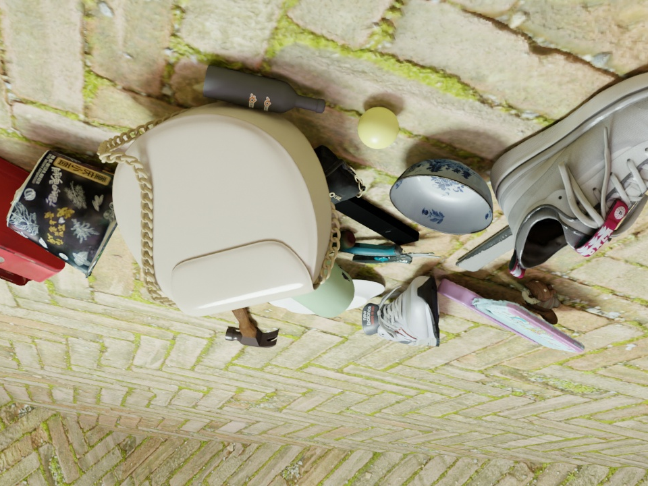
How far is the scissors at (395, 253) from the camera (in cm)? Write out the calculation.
Edges: (340, 251), (435, 255)
Real size across the view ≈ 13.2 cm
Size in pixels = √((435 - 340)² + (255 - 251)²) = 95 px
Focal length ≈ 620 px
Distance from the camera = focal length · real size / size in pixels = 620 · 13.2 / 95 = 86.1 cm
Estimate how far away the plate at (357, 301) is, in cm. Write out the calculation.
Edges: (288, 310), (383, 285)
Real size across the view ≈ 15.8 cm
Size in pixels = √((383 - 288)² + (310 - 285)²) = 98 px
Distance from the camera = focal length · real size / size in pixels = 620 · 15.8 / 98 = 100.0 cm
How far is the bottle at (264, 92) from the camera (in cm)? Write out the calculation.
Edges: (203, 81), (325, 108)
Real size across the view ≈ 11.7 cm
Size in pixels = √((325 - 203)² + (108 - 81)²) = 125 px
Distance from the camera = focal length · real size / size in pixels = 620 · 11.7 / 125 = 58.0 cm
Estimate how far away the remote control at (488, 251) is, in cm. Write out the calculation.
Edges: (456, 265), (510, 228)
Real size across the view ≈ 8.8 cm
Size in pixels = √((510 - 456)² + (265 - 228)²) = 65 px
Distance from the camera = focal length · real size / size in pixels = 620 · 8.8 / 65 = 83.9 cm
